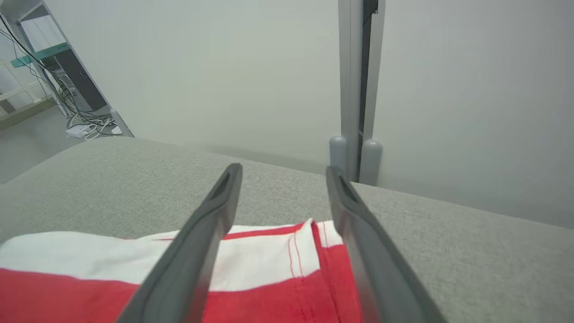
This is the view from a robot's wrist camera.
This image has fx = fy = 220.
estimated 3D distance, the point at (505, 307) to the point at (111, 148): 0.50 m.
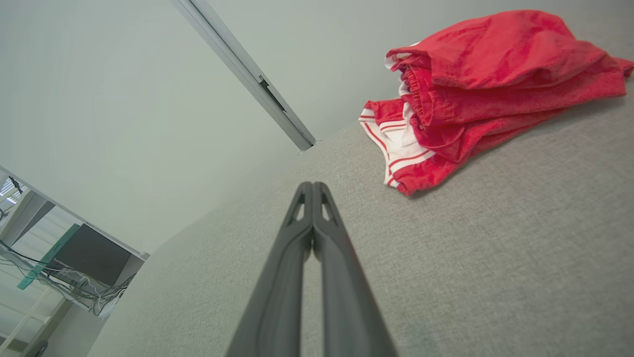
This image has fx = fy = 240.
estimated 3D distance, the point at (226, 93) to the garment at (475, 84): 0.67 m.
